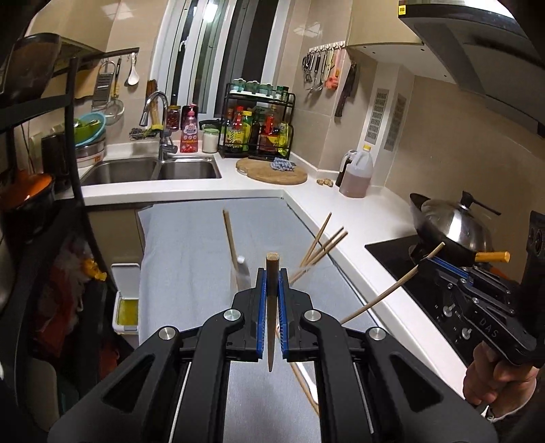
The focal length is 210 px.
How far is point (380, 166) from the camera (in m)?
0.94
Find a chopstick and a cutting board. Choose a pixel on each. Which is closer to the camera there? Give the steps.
Chopstick: at (413, 271), depth ≈ 16.3 cm
Cutting board: at (258, 169), depth ≈ 95.2 cm
Comparison: 16.3 < 95.2
Answer: chopstick
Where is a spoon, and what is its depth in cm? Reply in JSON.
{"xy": [133, 79], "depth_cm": 75.4}
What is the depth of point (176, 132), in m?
1.05
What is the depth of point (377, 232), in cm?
67.8
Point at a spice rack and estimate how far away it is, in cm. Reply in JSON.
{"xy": [269, 150], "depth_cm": 116.5}
